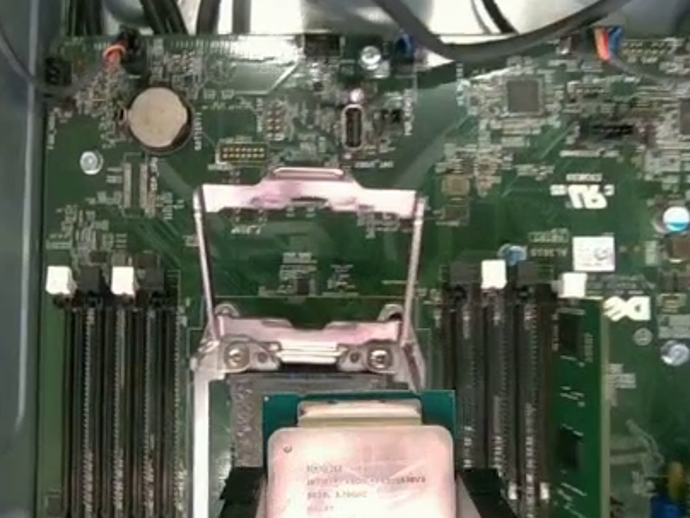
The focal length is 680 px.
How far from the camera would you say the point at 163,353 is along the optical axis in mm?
222

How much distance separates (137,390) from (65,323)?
0.032 m

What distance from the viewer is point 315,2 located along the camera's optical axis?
242 mm

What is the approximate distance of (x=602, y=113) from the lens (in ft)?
0.750

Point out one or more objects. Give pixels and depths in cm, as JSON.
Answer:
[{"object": "cpu cover", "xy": [311, 182], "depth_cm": 22.3}]

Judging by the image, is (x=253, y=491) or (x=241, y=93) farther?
(x=241, y=93)

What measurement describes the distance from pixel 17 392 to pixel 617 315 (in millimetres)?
197

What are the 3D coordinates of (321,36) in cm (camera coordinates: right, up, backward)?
(-0.8, 7.5, -22.5)

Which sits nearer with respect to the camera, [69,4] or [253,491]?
[253,491]

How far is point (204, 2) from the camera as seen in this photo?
24.0 centimetres

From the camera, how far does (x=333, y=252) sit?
22.6cm

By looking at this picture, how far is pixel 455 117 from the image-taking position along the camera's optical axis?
0.747ft

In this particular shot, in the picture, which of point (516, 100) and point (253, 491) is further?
point (516, 100)

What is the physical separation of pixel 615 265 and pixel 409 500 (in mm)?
117

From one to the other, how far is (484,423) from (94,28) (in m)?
0.194

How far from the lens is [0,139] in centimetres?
20.1

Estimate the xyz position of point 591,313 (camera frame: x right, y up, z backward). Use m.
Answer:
(0.071, -0.016, -0.197)

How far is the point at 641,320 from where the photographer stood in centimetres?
22.7
